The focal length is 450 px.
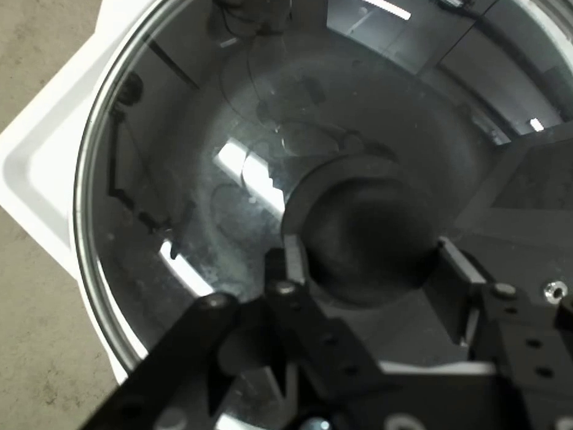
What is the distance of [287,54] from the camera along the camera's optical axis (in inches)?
8.23

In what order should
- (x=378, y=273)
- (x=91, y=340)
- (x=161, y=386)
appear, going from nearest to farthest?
(x=161, y=386) → (x=378, y=273) → (x=91, y=340)

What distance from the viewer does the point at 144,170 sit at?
0.712 ft

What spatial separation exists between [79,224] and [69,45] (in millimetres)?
970

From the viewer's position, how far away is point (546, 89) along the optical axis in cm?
19.9

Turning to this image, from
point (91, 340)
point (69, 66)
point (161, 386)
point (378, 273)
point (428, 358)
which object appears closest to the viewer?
point (161, 386)

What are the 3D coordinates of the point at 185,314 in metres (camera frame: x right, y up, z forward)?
(-0.025, -0.025, 0.112)

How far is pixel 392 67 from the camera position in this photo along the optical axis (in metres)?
0.21

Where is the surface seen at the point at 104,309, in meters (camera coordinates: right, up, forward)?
(-0.086, -0.045, 0.212)

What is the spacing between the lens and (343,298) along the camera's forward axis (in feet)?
0.53

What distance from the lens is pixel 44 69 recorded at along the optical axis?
1021 millimetres

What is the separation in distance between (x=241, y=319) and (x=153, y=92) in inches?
5.44

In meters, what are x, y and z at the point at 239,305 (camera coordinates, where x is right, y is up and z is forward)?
(-0.013, -0.024, 0.119)

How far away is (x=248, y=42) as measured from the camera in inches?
8.21

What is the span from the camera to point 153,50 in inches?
8.18

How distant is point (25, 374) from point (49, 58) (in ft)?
2.53

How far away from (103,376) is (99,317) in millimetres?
1040

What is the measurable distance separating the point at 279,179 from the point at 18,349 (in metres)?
1.18

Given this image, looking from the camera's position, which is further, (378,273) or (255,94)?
(255,94)

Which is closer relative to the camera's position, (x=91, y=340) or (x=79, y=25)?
(x=79, y=25)

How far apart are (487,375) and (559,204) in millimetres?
134

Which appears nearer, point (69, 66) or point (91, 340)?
point (69, 66)

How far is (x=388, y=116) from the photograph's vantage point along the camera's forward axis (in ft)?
0.69
